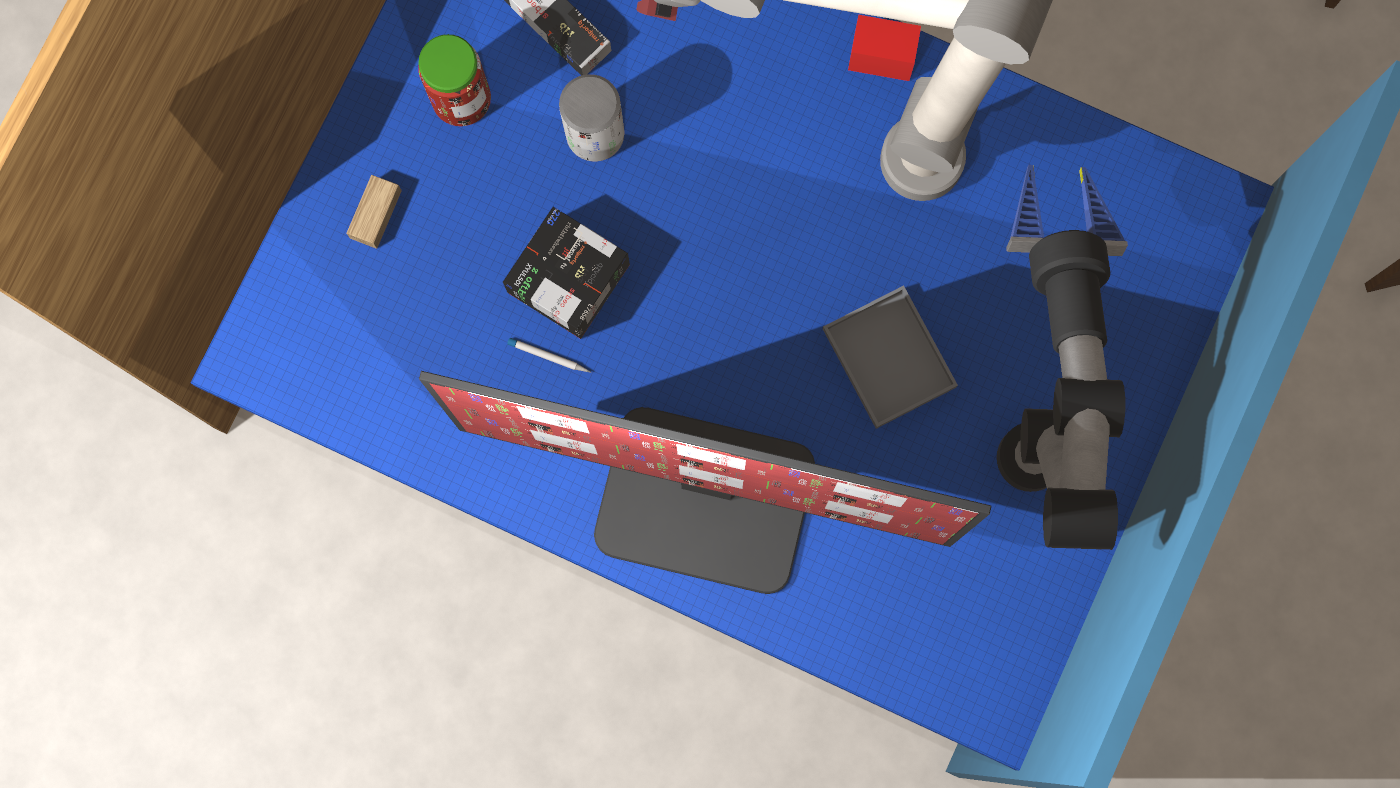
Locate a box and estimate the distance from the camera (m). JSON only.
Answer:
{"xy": [566, 272], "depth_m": 2.369}

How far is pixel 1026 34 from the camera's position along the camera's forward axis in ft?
6.16

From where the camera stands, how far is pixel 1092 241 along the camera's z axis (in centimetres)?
218.4

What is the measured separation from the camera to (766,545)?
2370mm

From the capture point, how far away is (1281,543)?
3086 mm

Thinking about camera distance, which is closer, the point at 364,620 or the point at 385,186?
the point at 385,186

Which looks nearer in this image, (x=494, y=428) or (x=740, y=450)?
(x=740, y=450)

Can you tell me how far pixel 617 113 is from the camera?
7.664ft

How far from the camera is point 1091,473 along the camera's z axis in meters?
2.06

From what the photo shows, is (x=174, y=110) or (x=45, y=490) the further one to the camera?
(x=45, y=490)

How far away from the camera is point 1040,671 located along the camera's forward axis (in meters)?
2.36

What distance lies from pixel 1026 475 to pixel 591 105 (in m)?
0.62

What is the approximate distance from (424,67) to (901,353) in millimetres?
608

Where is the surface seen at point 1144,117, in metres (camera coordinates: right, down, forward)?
(0.653, -0.406, 3.187)

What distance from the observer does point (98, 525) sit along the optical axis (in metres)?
3.10

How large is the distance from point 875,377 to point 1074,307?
0.31 meters

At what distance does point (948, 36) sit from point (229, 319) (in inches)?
49.99

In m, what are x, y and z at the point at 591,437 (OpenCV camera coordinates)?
(-0.102, 0.041, 2.048)
